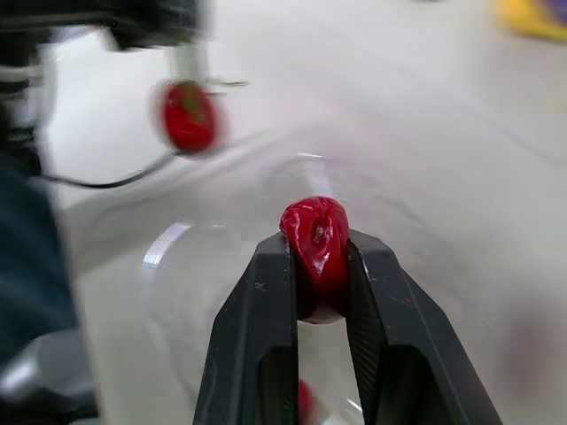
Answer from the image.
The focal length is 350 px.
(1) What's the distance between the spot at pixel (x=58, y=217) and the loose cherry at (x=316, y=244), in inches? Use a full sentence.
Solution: The segment joining the spot at pixel (x=58, y=217) and the loose cherry at (x=316, y=244) has a length of 13.9 inches.
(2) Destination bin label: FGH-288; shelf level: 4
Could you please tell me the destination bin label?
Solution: FGH-288
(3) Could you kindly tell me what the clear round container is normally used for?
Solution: Holding food or small items
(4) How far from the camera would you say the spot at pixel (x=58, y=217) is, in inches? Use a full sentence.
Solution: The range from the camera to the spot at pixel (x=58, y=217) is 13.6 inches.
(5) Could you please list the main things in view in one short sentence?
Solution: A dark gripper holding a small shiny red object, a clear round container, another red object and a pale tabletop are in view.
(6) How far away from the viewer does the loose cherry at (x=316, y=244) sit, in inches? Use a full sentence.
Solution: Measured from the camera, the loose cherry at (x=316, y=244) is 3.2 inches away.
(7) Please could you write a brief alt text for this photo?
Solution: Gripper holding a small red item over a clear container
